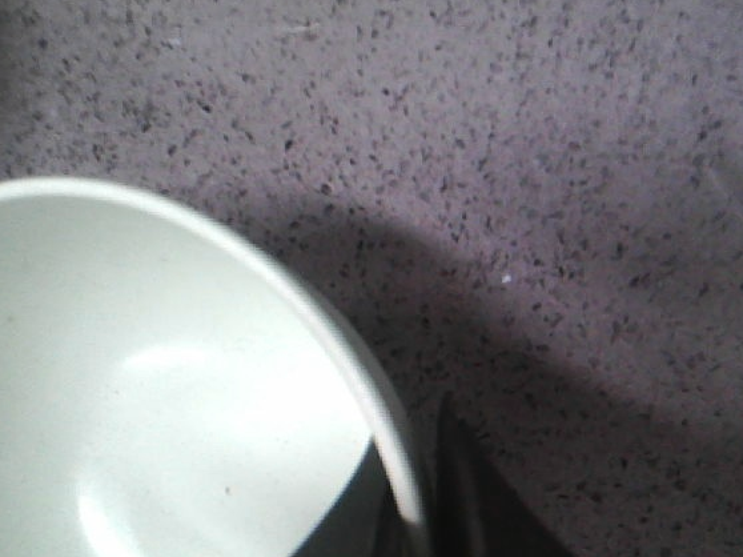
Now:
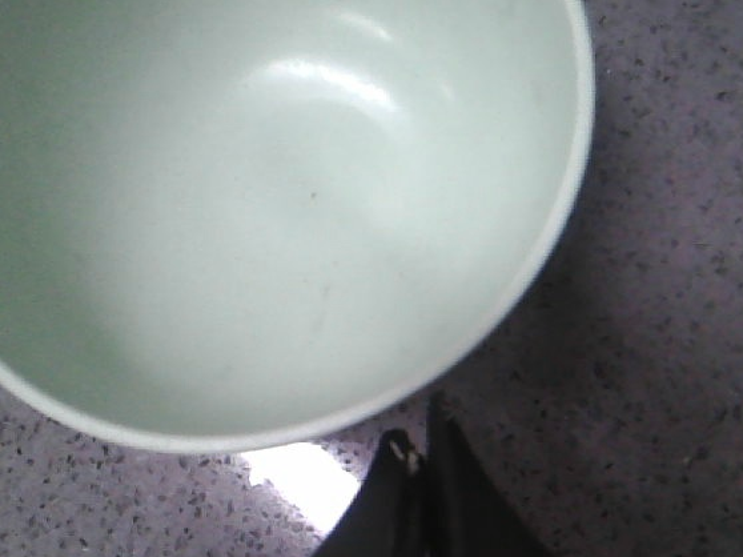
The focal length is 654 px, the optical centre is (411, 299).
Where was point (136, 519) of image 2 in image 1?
out of view
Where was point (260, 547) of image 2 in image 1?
out of view
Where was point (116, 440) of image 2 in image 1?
out of view
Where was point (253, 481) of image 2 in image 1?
out of view
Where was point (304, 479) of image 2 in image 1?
out of view
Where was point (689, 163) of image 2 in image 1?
[619, 365]
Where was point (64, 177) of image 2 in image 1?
out of view
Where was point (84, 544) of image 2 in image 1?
out of view
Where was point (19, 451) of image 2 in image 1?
out of view
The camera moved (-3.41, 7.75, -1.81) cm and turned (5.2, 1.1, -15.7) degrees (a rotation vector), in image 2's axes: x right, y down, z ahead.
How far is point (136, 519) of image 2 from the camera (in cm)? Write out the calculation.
In image 1: out of view, so can't triangulate
Estimated depth ≈ 16.5 cm
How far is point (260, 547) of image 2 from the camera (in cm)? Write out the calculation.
In image 1: out of view, so can't triangulate
Estimated depth ≈ 16.1 cm
